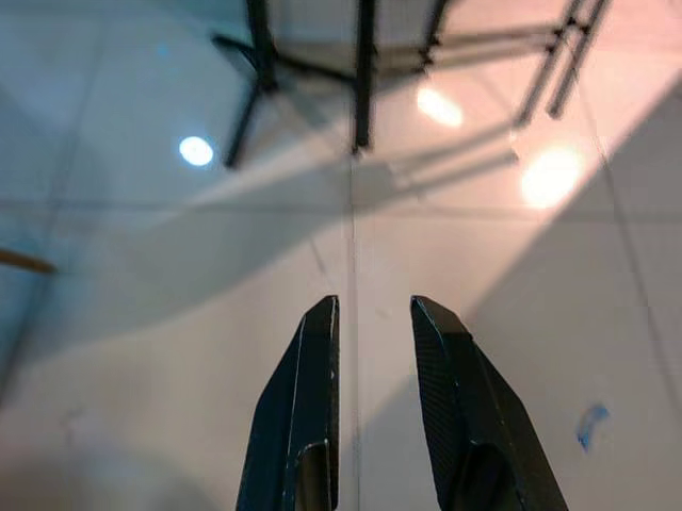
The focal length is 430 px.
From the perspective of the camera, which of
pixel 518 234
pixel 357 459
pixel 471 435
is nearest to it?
pixel 471 435

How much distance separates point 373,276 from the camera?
0.862m

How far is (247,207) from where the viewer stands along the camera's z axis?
2.933ft

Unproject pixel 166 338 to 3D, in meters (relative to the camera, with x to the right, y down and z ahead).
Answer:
(-0.326, 0.163, 0.803)

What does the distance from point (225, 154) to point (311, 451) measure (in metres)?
0.937

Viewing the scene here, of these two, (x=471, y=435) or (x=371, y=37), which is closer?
(x=471, y=435)

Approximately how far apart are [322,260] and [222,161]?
0.311 meters

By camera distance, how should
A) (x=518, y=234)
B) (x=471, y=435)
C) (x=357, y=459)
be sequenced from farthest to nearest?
(x=518, y=234) > (x=357, y=459) > (x=471, y=435)

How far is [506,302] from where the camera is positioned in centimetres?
86.4

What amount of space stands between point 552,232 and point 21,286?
3.532 feet

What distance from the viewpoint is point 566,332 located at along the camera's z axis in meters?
0.856

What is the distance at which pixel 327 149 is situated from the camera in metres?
0.967

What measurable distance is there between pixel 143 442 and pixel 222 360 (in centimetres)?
19.9

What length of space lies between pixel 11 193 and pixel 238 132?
1.532ft

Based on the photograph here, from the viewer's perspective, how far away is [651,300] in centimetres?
90.4

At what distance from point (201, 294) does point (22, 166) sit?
0.472 metres

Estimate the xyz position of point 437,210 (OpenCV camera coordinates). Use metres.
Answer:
(0.204, -0.086, 0.932)

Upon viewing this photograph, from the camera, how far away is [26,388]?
0.786m

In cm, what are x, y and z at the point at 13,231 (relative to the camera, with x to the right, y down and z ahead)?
(-64.4, -3.6, 84.5)

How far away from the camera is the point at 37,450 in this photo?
2.538 feet

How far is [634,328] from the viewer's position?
876mm

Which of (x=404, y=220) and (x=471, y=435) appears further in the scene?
(x=404, y=220)

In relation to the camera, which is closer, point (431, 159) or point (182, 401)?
point (182, 401)
